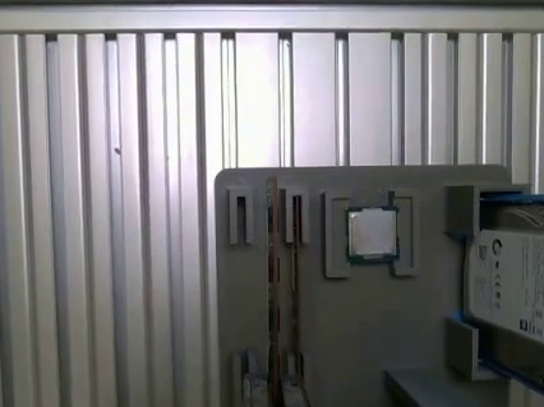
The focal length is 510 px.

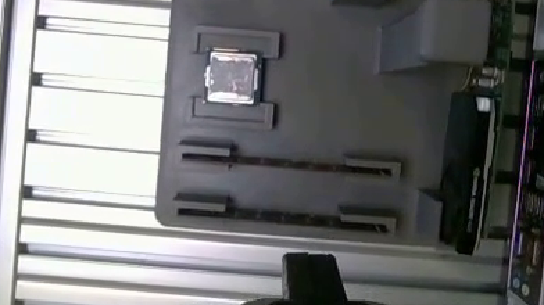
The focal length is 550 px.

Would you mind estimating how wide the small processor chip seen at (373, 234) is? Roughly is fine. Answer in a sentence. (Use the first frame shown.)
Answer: The span of the small processor chip seen at (373, 234) from edge to edge is 3 centimetres.
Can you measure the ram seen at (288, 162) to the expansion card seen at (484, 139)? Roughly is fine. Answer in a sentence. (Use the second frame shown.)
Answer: The 3D distance between the ram seen at (288, 162) and the expansion card seen at (484, 139) comes to 13 centimetres.
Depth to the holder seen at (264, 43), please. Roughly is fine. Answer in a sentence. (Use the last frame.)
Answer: The z-distance from the camera to the holder seen at (264, 43) is 36 centimetres.
